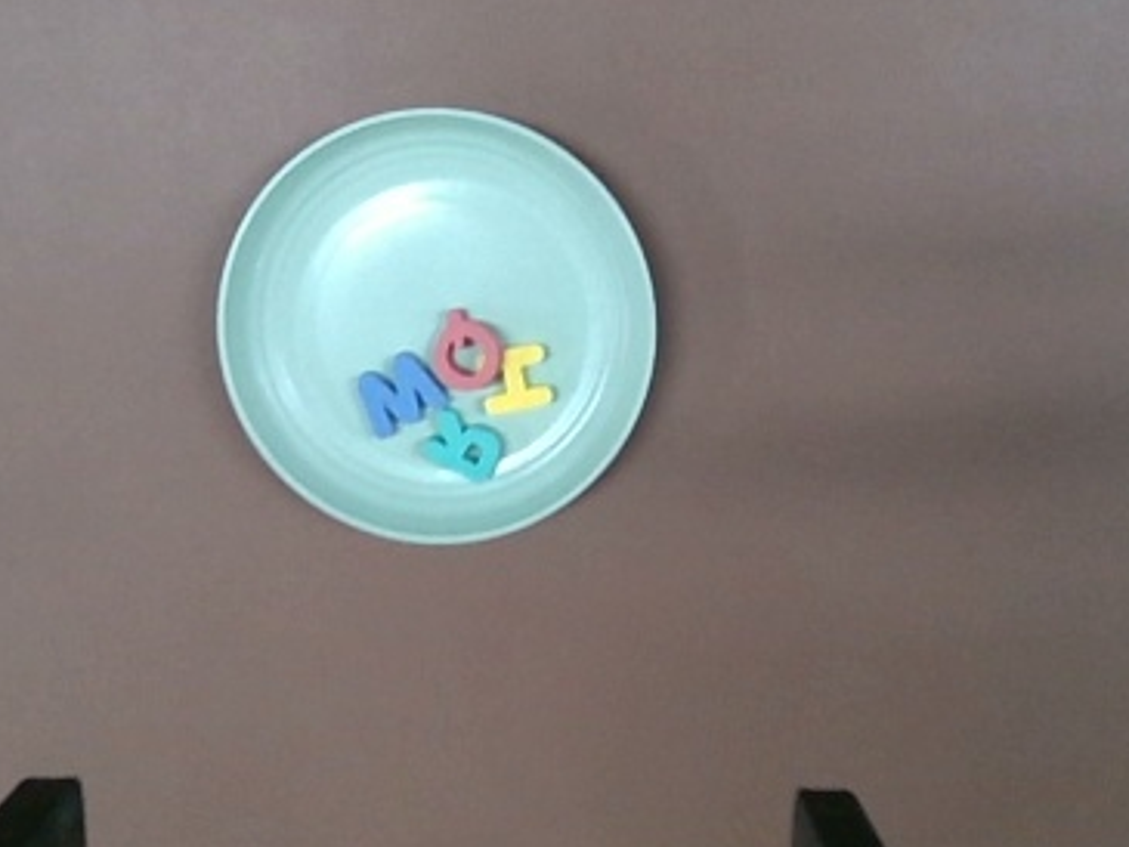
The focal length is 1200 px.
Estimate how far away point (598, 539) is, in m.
0.584
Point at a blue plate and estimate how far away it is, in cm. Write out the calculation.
Pixel: (406, 221)
Opposite edges: (218, 326), (654, 326)
Size in pixels = 654 - 218 = 436 px
Physical size ≈ 19.8 cm
Depth = focal length × physical size / size in pixels = 1200 × 19.8 / 436 = 54.5 cm
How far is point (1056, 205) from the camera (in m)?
0.546
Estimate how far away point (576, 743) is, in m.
0.605
